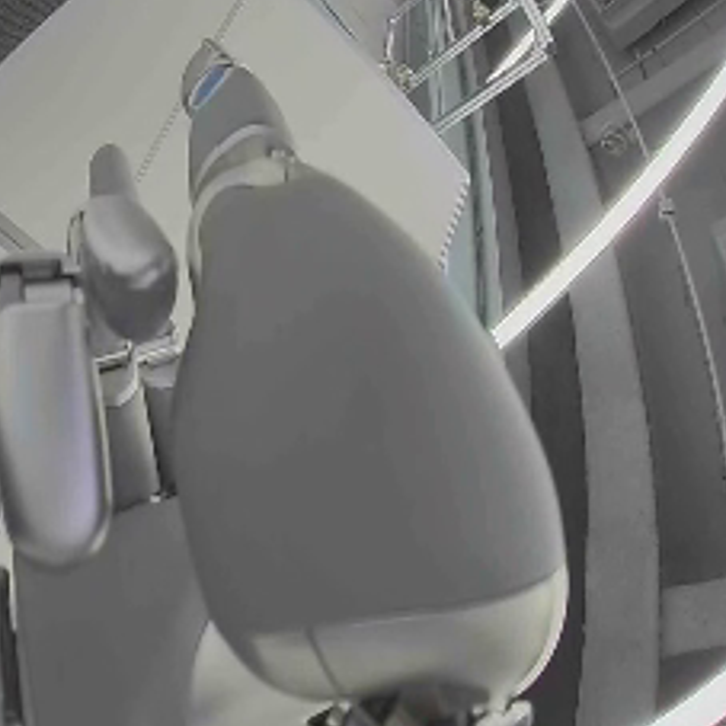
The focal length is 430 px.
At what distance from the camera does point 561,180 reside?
106.64 inches

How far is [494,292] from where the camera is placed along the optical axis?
2650 millimetres

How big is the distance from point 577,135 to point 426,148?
184.5 cm

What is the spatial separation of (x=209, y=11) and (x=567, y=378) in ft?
7.553

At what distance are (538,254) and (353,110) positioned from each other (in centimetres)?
188.4

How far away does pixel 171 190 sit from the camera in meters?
1.014

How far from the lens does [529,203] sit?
111.87 inches

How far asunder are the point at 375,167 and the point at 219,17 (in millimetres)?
612

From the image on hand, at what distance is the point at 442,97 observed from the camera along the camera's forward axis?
300.8cm

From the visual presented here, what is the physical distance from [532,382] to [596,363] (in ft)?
1.340

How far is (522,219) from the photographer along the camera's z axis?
9.357ft

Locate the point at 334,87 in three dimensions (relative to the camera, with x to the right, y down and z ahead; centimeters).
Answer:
(-6.3, -65.5, 119.1)

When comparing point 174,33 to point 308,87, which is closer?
point 174,33

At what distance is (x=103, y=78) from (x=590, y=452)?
2.497 m

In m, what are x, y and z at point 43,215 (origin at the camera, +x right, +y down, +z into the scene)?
(-0.778, -0.264, 0.830)

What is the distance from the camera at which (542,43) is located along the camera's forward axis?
4.059 ft

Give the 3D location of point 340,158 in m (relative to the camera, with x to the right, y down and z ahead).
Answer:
(-0.055, -0.487, 1.243)

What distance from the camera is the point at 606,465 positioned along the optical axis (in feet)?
6.872

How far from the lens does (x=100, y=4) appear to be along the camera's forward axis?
774 millimetres
